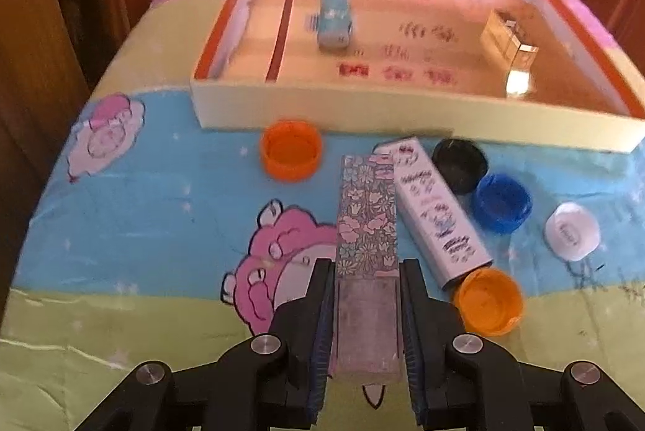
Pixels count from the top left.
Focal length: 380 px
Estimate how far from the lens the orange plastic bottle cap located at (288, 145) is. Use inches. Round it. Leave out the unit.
7

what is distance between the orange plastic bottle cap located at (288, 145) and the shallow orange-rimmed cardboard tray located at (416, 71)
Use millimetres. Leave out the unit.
98

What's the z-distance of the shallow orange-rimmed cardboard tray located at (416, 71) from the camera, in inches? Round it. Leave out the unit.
9

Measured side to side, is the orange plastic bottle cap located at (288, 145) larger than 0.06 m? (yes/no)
no

